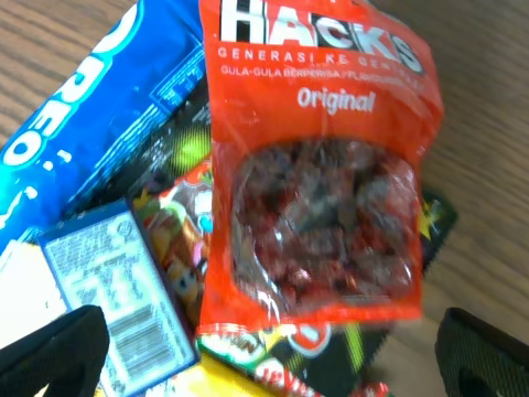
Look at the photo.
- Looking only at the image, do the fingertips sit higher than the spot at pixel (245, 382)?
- yes
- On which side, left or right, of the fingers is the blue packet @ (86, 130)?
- left
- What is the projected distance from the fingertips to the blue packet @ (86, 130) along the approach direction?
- 0.08 metres
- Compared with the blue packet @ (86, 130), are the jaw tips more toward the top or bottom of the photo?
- bottom
